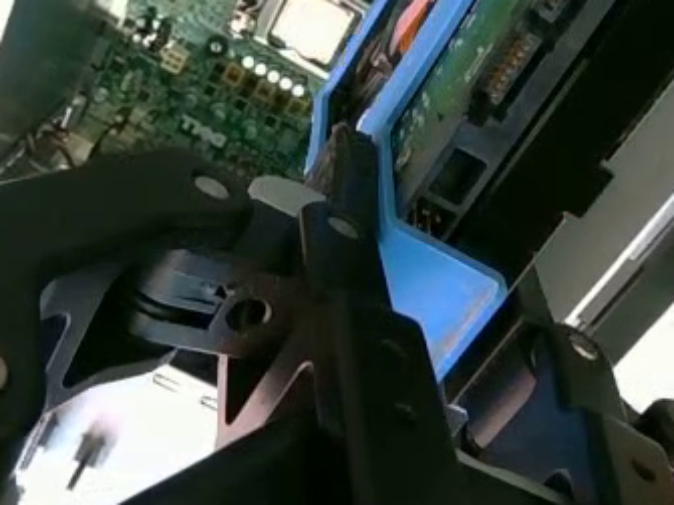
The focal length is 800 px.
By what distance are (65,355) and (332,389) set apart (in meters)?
0.034

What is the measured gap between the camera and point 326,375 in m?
0.088

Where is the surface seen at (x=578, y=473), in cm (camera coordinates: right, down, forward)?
(3.0, 2.8, 9.8)

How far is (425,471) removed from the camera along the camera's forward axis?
0.255 ft

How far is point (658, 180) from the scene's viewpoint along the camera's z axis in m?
0.311

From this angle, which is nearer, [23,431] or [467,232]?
[23,431]

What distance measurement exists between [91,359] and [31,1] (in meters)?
0.230

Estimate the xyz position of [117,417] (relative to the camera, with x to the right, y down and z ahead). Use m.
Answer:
(-0.153, 0.116, 0.560)

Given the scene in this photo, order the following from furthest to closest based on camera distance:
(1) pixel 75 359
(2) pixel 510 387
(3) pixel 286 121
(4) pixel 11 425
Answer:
(3) pixel 286 121 > (2) pixel 510 387 > (1) pixel 75 359 > (4) pixel 11 425

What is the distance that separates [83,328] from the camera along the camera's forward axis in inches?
3.86

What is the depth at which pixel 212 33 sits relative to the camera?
16.38 inches

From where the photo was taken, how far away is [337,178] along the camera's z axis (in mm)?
142

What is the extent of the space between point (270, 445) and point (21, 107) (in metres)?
0.315

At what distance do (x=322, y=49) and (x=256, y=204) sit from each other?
1.015ft

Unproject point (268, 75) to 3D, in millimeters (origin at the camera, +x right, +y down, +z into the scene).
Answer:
(-36, -93, 421)

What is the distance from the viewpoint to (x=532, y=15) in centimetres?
13.1

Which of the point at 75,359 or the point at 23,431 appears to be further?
the point at 75,359

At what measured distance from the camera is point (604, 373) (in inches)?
4.83

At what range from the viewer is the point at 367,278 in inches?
4.31

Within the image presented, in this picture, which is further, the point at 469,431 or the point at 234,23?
the point at 234,23

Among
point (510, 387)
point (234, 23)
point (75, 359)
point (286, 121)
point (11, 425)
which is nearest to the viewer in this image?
point (11, 425)

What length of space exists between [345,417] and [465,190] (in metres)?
0.072

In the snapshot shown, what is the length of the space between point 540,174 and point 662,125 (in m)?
0.255
